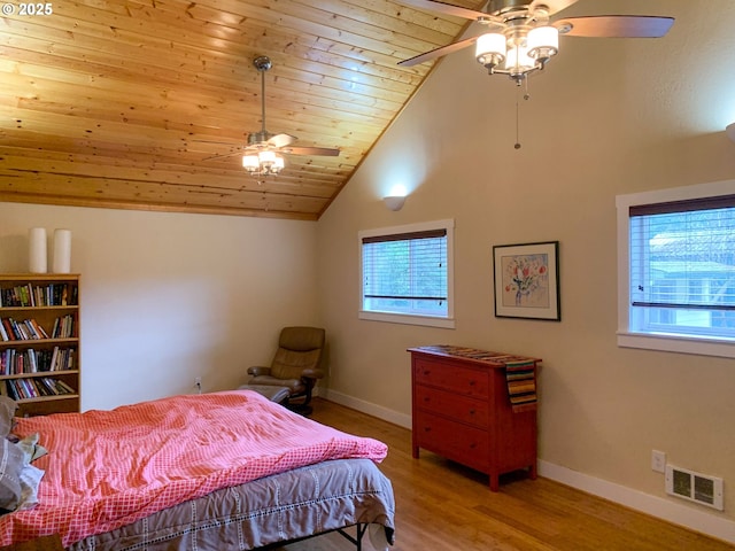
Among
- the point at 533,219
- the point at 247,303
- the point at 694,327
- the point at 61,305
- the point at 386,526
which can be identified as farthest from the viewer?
the point at 247,303

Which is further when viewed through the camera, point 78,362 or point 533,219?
point 78,362

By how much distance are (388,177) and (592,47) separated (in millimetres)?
2287

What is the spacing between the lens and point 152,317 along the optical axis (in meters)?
5.30

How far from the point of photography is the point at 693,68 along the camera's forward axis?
2914mm

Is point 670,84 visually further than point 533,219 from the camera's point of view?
No

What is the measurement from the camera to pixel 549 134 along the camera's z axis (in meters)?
3.69

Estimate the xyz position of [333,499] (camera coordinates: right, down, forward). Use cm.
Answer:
(-16, 107, 245)

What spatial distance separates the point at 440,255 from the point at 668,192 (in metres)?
2.03

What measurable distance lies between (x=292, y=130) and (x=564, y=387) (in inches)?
126

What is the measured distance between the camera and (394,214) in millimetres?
5191

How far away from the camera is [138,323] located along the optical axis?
5219 mm

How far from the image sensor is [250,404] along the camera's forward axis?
137 inches

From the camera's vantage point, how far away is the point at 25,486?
2.07 metres

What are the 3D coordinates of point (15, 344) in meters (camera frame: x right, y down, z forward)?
(-3.01, 0.59, 4.41)

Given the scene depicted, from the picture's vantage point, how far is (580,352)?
348 cm

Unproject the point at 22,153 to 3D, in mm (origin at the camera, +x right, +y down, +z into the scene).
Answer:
(-2818, -999, 4207)

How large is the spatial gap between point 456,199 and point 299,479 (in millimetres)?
2812

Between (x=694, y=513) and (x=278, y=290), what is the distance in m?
4.53

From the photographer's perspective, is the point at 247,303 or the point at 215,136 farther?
the point at 247,303

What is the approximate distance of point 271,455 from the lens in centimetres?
244

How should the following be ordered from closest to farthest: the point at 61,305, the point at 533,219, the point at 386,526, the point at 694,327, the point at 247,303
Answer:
the point at 386,526 → the point at 694,327 → the point at 533,219 → the point at 61,305 → the point at 247,303

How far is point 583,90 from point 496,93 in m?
0.74
